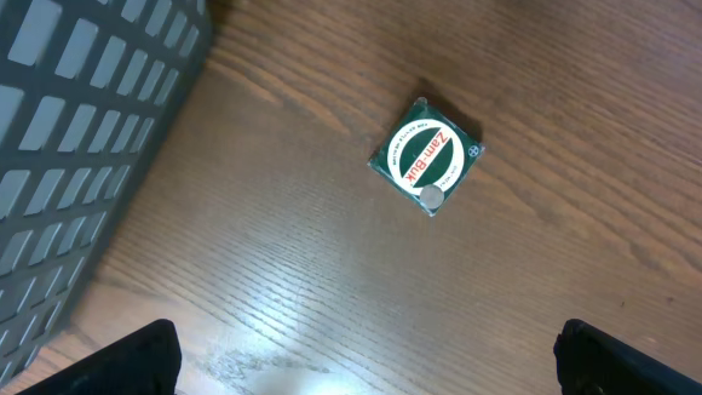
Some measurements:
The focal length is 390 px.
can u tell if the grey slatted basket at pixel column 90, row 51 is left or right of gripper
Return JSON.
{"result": "left"}
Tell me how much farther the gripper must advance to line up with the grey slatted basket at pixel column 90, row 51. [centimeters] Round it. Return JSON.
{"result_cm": 12}
